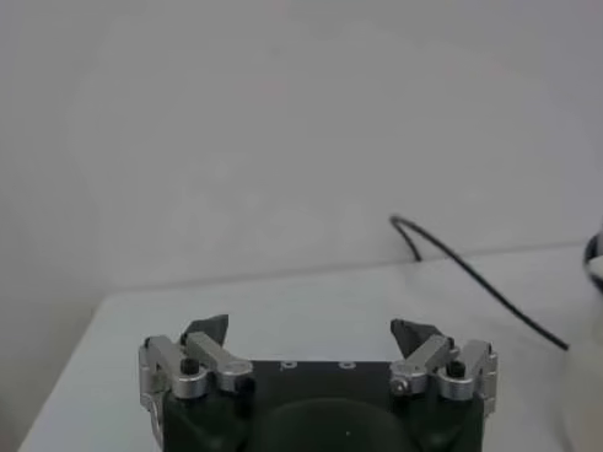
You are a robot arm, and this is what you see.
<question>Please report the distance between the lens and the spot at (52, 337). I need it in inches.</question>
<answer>roughly 22.0 inches</answer>
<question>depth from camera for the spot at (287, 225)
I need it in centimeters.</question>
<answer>roughly 56.3 centimeters</answer>
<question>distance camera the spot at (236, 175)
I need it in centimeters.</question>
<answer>roughly 52.5 centimeters</answer>
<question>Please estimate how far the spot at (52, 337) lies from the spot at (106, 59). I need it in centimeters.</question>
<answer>roughly 38.7 centimeters</answer>
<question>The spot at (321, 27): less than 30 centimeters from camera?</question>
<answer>no</answer>
